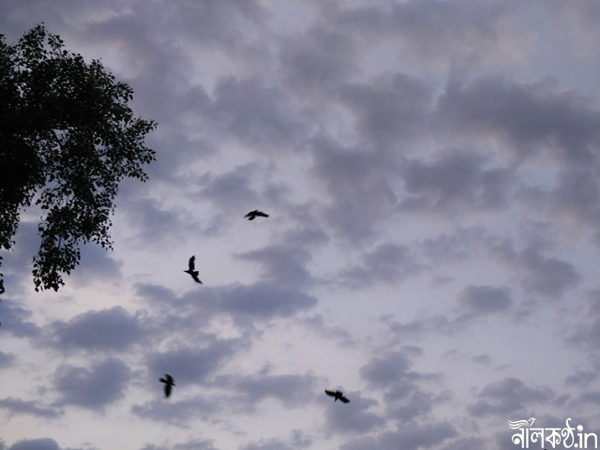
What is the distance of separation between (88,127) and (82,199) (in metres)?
3.08

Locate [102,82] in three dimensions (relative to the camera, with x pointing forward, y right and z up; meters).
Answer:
(29.16, -8.51, 6.12)

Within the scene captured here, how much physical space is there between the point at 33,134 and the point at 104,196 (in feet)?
13.6

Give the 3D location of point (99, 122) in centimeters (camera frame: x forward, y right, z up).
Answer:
(2941, -870, 446)

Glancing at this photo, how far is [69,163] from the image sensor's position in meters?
29.1

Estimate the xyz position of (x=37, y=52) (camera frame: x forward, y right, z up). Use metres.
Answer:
(28.06, -10.91, 7.18)

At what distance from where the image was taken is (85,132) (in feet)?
95.2

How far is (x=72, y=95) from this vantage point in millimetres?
28484

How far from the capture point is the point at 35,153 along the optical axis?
2794cm

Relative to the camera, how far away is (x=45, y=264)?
2794 centimetres

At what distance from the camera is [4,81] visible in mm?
26906

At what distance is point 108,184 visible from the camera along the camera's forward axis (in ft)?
98.3

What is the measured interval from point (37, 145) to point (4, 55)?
148 inches

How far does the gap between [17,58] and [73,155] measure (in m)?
4.44

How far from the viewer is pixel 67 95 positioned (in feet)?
93.1

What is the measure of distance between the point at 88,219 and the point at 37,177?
2.77 meters

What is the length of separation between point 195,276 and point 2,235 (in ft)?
29.3

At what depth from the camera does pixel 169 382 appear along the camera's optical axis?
23922mm
